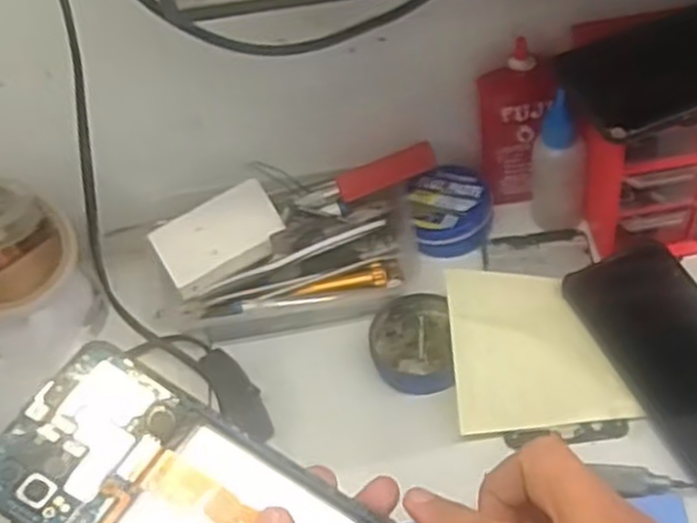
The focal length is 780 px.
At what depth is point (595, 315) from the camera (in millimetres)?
454

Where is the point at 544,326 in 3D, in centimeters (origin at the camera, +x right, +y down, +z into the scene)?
(12.0, 4.1, 46.2)

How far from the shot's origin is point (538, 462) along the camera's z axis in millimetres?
287

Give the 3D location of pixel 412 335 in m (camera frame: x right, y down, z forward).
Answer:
(0.041, 0.047, 0.482)

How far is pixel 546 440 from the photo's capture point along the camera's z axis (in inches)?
11.33

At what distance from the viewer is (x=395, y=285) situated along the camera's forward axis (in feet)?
1.666

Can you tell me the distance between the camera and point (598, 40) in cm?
47.7

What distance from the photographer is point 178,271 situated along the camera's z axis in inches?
20.73

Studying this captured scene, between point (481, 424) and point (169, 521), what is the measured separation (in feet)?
0.603

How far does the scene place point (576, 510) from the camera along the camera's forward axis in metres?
0.274

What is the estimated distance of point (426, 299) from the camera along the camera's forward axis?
0.495 m

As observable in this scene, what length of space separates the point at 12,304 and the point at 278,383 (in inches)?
6.26

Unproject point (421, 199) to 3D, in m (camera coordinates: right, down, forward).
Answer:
(0.053, -0.040, 0.537)

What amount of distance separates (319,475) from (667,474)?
0.649 ft

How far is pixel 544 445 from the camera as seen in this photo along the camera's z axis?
288 mm
